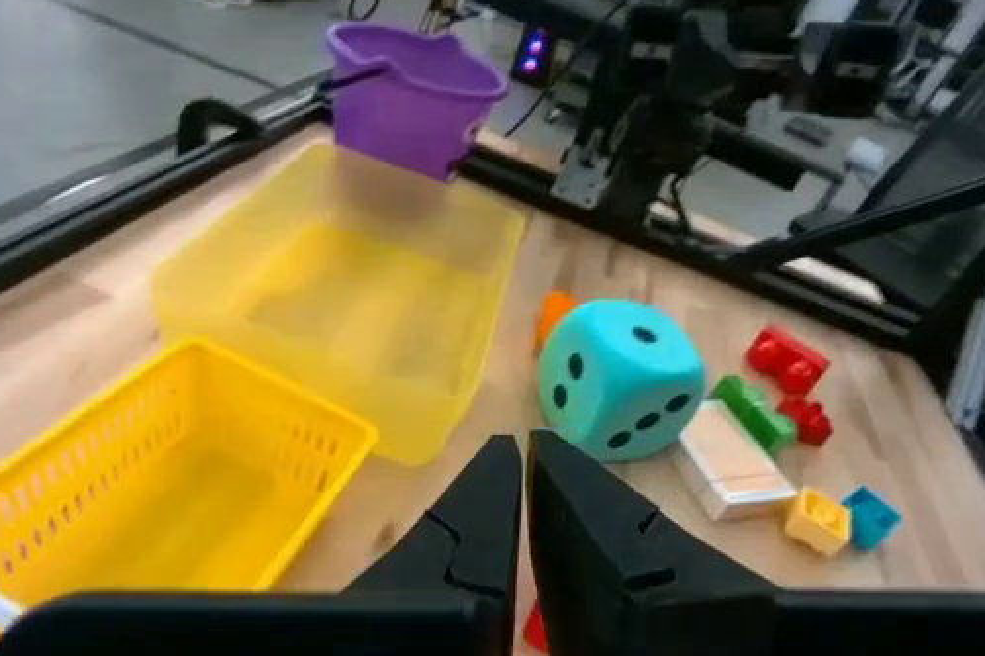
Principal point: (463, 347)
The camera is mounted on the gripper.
**Question:** The teal die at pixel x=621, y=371's position minus the fingertip position, in camera axes x right, y up, z forward, units of centimetres: what is it?
**Answer:** (8.3, 0.5, 26.3)

